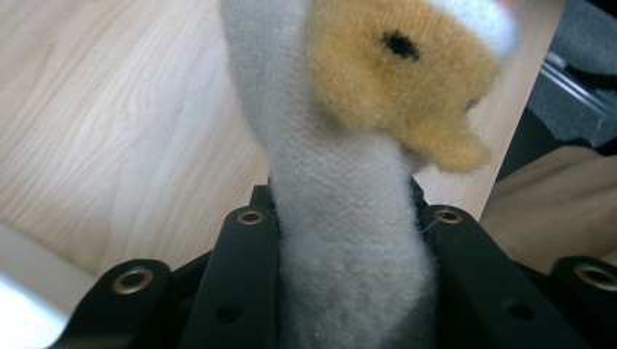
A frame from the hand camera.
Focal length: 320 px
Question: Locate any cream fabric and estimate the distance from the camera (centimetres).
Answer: (342, 181), 7 cm

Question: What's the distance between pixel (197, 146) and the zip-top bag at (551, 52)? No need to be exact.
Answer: Not in this picture

